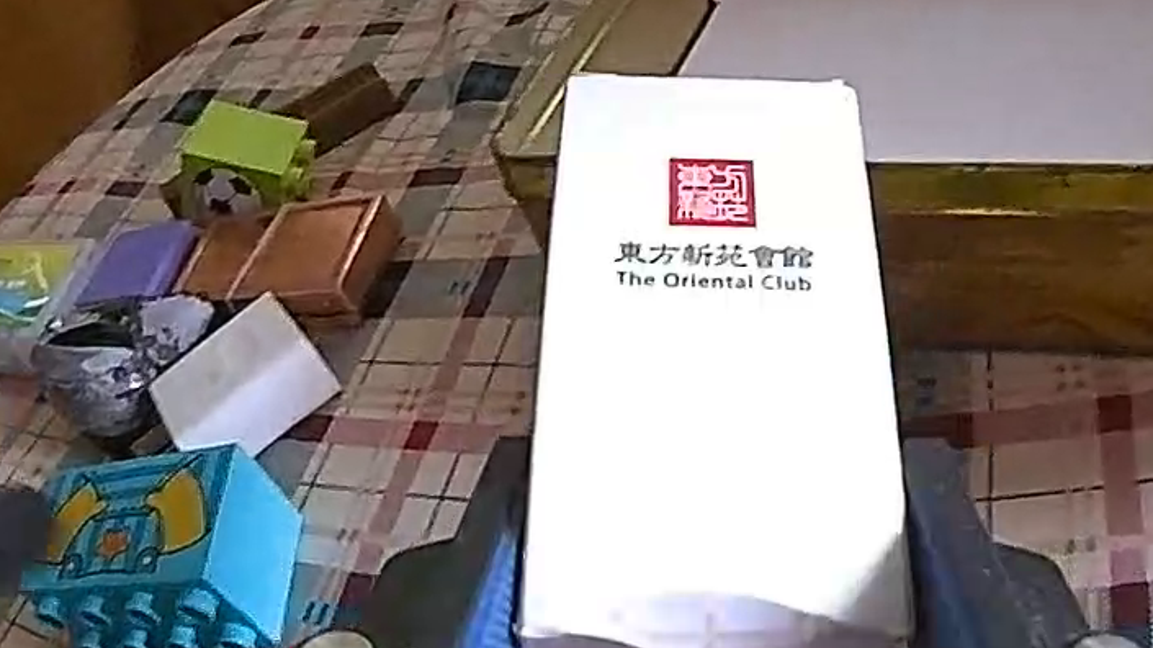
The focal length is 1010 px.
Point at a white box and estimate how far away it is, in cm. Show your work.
Pixel: (715, 455)
Opposite edges: (540, 373), (890, 380)
Size in the image = sqrt((890 - 540)**2 + (380 - 373)**2) = 350 px
Real size ~ 3.8 cm
Depth = focal length * real size / size in the image = 1010 * 3.8 / 350 = 11.0 cm
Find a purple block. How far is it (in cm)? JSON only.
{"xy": [143, 256], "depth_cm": 30.5}
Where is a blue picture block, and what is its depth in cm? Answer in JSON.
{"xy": [170, 552], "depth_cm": 18.8}
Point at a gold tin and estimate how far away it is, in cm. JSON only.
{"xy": [996, 256], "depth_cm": 19.8}
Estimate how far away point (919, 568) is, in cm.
9.6
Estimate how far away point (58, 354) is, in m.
0.241
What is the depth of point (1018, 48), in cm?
29.1
